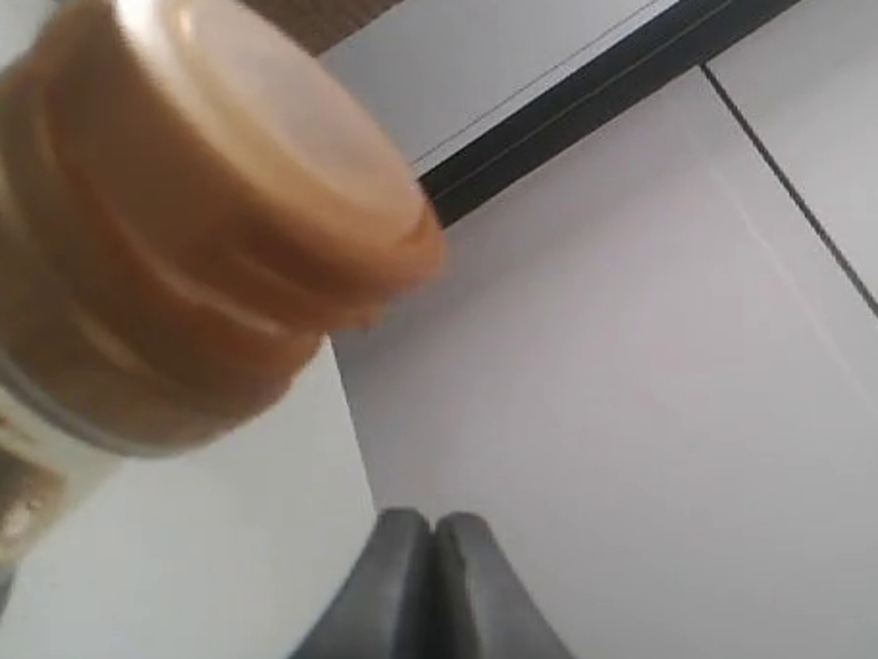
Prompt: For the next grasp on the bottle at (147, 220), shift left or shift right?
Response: Left

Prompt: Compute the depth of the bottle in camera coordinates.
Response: Around 7.6 cm

